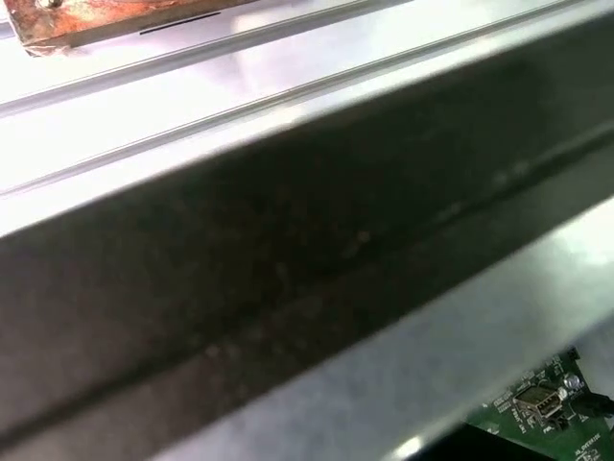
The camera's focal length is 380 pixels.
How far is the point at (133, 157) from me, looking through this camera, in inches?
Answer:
About 7.3 inches
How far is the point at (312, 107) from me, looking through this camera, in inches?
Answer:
About 8.3 inches
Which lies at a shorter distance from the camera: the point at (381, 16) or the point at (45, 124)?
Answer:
The point at (45, 124)
